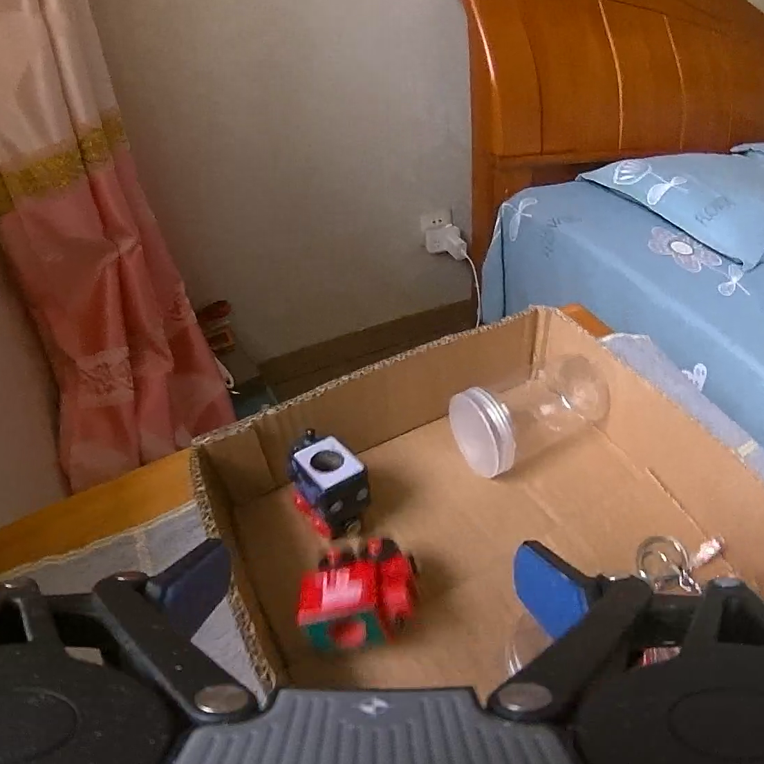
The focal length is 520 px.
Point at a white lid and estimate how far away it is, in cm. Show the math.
Position in the image: (480, 420)
Edge pixels: (467, 390), (500, 473)
Apparent span = sqrt((500 - 467)**2 + (473 - 390)**2) = 89 px
Real span ~ 5.2 cm
Distance from the camera = focal length * real span / apparent span = 520 * 5.2 / 89 = 30.4 cm
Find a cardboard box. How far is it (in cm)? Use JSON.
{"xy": [638, 477], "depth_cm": 29.3}
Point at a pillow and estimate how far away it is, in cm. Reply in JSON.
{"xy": [718, 199], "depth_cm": 77.1}
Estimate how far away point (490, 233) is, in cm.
106.0
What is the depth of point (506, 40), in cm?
77.9
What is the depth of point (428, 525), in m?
0.29
